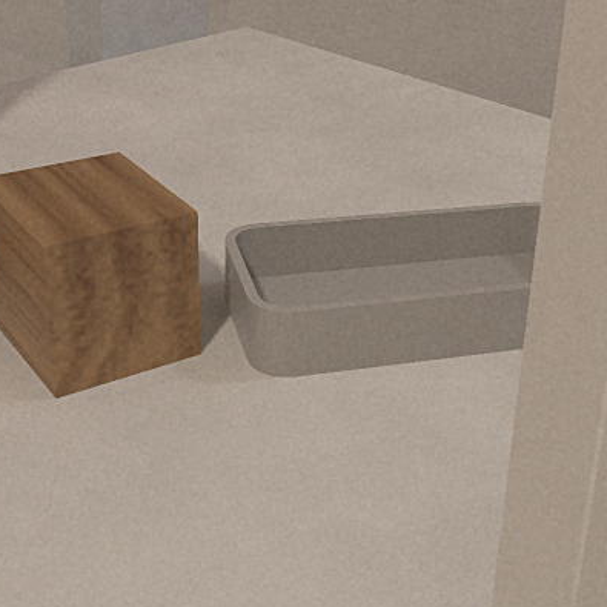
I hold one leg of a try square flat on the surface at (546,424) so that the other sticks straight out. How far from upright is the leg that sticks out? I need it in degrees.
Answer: Approx. 90 degrees.
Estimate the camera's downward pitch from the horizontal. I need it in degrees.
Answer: Approx. 29 degrees.
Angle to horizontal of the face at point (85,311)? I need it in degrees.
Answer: Approx. 90 degrees.
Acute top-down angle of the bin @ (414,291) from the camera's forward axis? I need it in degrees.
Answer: Approx. 76 degrees.
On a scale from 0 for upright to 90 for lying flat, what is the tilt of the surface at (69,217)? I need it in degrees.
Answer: Approx. 90 degrees.
